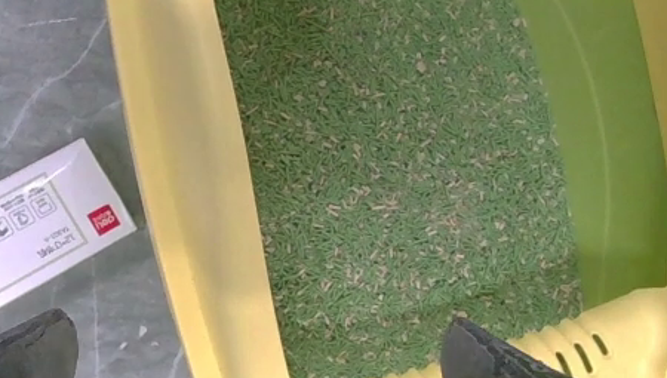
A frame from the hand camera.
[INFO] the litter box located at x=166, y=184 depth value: 27.9 cm
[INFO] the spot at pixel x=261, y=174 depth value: 35.4 cm
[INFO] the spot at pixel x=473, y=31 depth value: 41.9 cm
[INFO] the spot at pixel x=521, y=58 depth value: 42.8 cm
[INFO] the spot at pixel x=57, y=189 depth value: 31.2 cm
